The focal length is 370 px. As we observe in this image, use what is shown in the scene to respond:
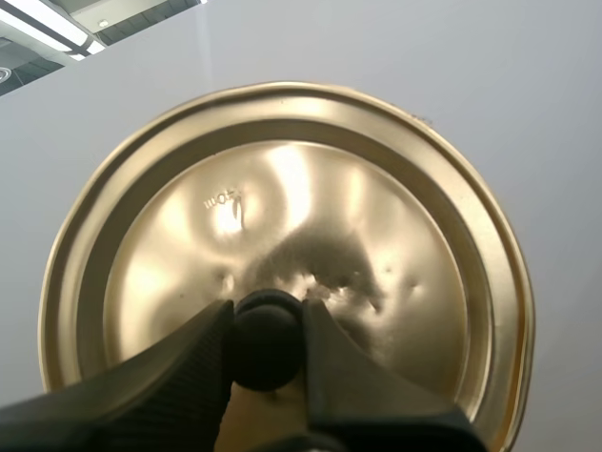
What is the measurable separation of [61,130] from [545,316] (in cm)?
61.5

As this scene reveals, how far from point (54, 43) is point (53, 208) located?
36.1 cm

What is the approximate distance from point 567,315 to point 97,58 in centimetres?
64.6

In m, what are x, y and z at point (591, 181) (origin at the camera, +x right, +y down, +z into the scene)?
(0.322, -0.049, 0.400)

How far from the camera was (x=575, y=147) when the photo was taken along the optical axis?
391 millimetres

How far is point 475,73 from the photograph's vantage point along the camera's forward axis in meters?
0.388

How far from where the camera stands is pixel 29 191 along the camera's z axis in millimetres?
432

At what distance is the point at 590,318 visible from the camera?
1.437ft

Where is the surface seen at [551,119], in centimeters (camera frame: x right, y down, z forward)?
(26.8, -11.3, 38.5)

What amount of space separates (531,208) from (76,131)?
1.732ft

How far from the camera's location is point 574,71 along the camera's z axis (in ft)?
1.242

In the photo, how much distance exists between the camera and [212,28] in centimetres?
44.3

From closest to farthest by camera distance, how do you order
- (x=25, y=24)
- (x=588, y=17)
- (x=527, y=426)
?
(x=588, y=17) → (x=527, y=426) → (x=25, y=24)

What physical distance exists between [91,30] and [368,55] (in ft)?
1.522

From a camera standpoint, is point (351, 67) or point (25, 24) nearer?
point (351, 67)

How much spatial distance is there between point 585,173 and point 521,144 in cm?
8.4

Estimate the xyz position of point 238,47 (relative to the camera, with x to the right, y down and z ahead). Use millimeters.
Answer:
(-74, -213, 439)

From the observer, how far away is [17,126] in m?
0.441

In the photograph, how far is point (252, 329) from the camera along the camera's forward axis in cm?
11.5

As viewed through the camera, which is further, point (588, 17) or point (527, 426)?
point (527, 426)

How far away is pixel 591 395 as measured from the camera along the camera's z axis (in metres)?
0.465

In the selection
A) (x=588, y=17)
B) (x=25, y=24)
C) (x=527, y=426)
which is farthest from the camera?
(x=25, y=24)
